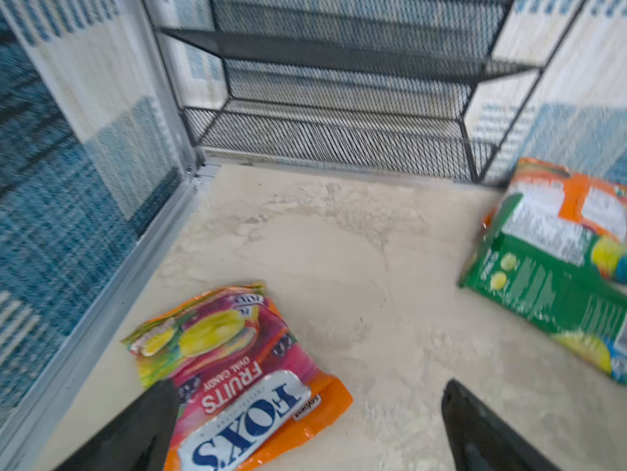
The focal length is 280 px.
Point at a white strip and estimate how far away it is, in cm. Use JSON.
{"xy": [5, 353], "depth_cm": 25.5}
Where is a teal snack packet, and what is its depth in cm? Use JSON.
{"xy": [560, 274], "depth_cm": 27.1}
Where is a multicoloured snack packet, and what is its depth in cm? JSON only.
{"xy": [260, 399], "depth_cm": 19.7}
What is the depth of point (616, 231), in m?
0.312
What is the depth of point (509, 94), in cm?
35.5
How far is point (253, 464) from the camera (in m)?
0.187
